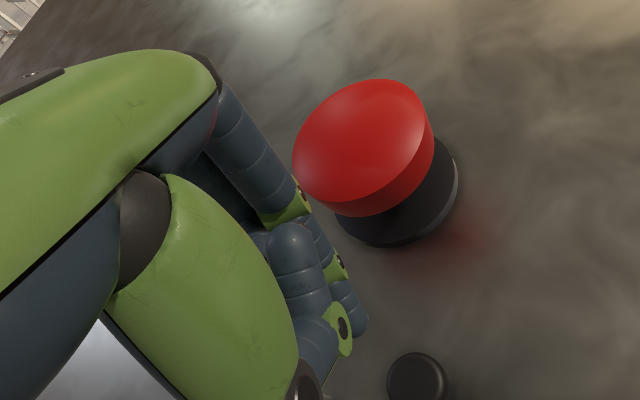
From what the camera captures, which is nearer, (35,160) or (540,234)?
(35,160)

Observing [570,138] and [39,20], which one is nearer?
[570,138]

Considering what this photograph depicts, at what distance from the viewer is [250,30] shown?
535 millimetres

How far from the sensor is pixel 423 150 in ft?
0.889

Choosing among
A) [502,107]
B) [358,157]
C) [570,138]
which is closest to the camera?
[358,157]

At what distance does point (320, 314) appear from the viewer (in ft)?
0.471

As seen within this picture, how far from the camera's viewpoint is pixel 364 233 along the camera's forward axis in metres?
0.325

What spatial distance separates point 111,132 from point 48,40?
0.927 metres

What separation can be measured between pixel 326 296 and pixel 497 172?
0.664 feet

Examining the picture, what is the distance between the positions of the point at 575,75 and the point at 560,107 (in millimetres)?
26

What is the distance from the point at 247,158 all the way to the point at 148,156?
0.193 ft

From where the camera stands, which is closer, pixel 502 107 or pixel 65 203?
pixel 65 203

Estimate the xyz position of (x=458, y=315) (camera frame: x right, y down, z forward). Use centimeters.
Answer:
(8.0, 6.6, 27.9)

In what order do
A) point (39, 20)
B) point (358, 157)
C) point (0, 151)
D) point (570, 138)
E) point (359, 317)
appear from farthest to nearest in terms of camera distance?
point (39, 20), point (570, 138), point (358, 157), point (359, 317), point (0, 151)

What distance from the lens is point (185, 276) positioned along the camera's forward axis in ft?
0.261

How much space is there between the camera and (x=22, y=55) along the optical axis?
2.887 feet

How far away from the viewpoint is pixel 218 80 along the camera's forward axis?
128 millimetres

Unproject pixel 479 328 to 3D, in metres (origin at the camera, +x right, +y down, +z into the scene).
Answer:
(0.089, 0.071, 0.270)

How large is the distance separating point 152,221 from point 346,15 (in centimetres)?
42.8

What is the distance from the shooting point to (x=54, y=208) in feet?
0.206

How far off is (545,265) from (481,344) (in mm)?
56

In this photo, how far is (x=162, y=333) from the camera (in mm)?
81

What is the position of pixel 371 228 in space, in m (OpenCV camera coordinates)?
(0.034, 0.019, 0.323)
